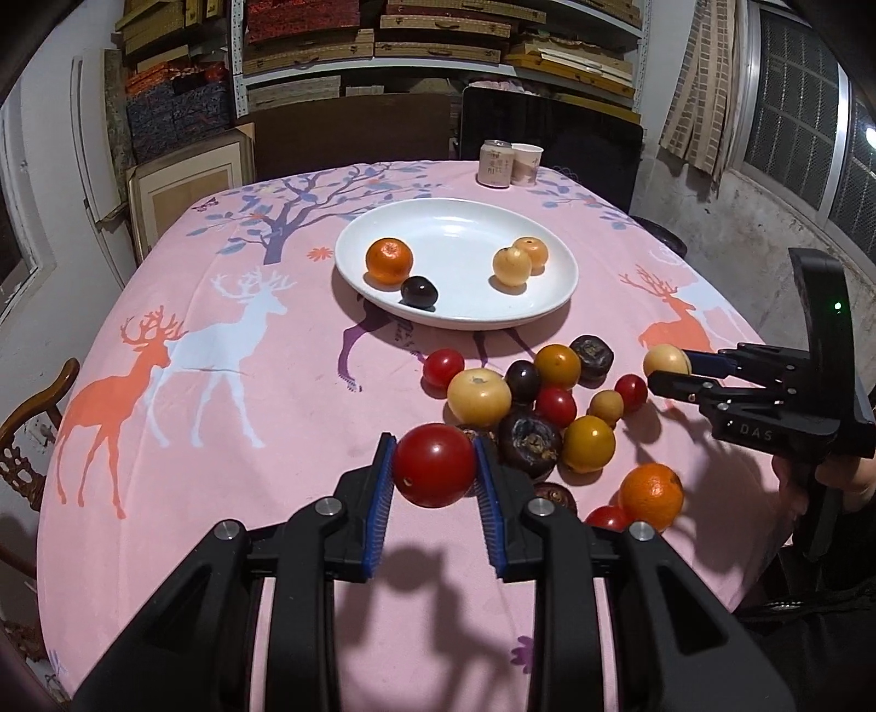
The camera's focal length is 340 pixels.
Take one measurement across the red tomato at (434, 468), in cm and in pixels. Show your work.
Actual span: about 2.9 cm
Edges: (432, 422), (436, 508)
Apparent span = sqrt((436 - 432)^2 + (508 - 422)^2) = 86 px
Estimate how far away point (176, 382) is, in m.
0.229
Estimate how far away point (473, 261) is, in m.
0.368
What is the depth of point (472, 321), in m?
0.254
